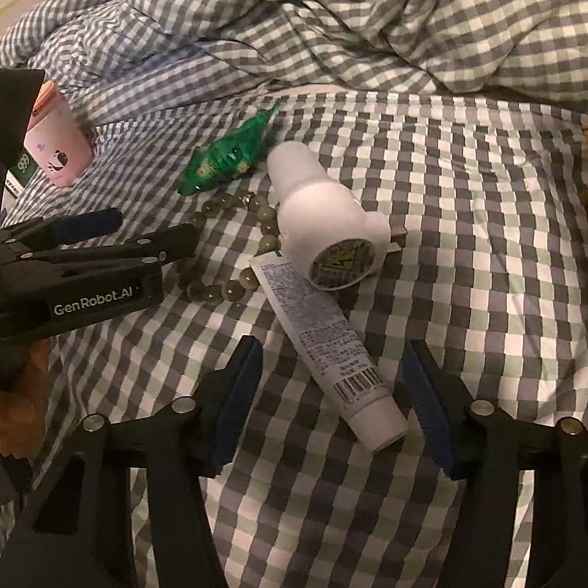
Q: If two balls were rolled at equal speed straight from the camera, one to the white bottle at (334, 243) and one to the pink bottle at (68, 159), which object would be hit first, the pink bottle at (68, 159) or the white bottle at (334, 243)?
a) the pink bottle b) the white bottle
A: b
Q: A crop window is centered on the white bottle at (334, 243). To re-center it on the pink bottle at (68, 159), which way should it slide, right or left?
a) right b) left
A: b
